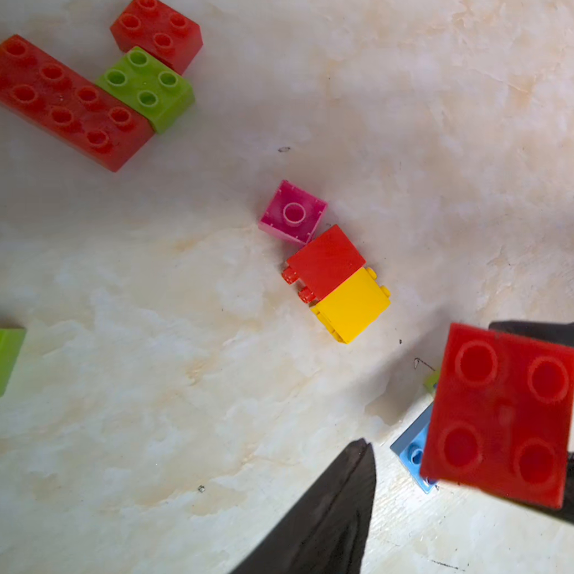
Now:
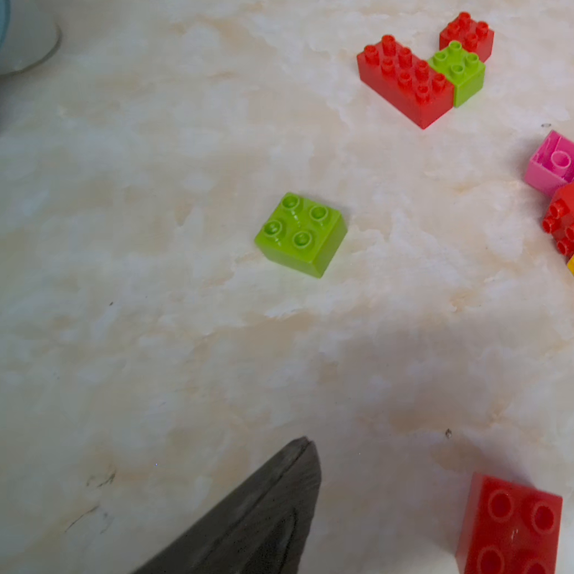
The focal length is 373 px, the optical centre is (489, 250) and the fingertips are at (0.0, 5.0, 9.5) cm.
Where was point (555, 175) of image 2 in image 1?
[288, 234]
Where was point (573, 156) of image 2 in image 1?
[307, 208]
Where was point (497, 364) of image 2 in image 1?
[244, 416]
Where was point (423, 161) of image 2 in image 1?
[122, 218]
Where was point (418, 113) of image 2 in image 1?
[100, 158]
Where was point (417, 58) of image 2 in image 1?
[79, 77]
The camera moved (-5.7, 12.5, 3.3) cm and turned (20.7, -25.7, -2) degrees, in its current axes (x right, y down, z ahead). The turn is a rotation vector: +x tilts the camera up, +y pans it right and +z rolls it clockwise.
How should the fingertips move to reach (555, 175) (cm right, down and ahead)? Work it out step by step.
Same point in image 1: (288, 234)
Lens distortion: small
With the camera's turn undone = (288, 234) rotated by (-20.7, 25.7, 2) degrees = (467, 365)
Shift in y = 365 - 175 = 190 px
Pixels from centre = 365 - 250 = 115 px
Depth = (focal length * move down - pixels from centre * move ahead) / shift = (373 * 12.5 - 115 * 3.3) / 190 = (4662.5 - 379.5) / 190 = 4283 / 190 = 22.5 cm
Right of the camera ~ 4.0 cm
Down from the camera ~ -4.3 cm
Offset = (right, down, depth) - fingertips = (4.0, -4.3, 22.5) - (0.0, 5.0, 9.5) = (4.0, -9.3, 13.0) cm
Would closing now pinch that exact spot? no
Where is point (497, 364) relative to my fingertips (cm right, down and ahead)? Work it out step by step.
Same point in image 1: (244, 416)
Lens distortion: small
With the camera's turn undone = (244, 416) rotated by (-20.7, 25.7, 2) degrees = (403, 555)
Shift in y = 555 - 364 = 191 px
Pixels from centre = 555 - 250 = 305 px
Depth = (focal length * move down - pixels from centre * move ahead) / shift = (373 * 12.5 - 305 * 3.3) / 191 = (4662.5 - 1006.5) / 191 = 3656 / 191 = 19.1 cm
Right of the camera ~ 0.4 cm
Down from the camera ~ 5.5 cm
Offset = (right, down, depth) - fingertips = (0.4, 5.5, 19.1) - (0.0, 5.0, 9.5) = (0.4, 0.5, 9.6) cm
Would closing now pinch that exact spot? no
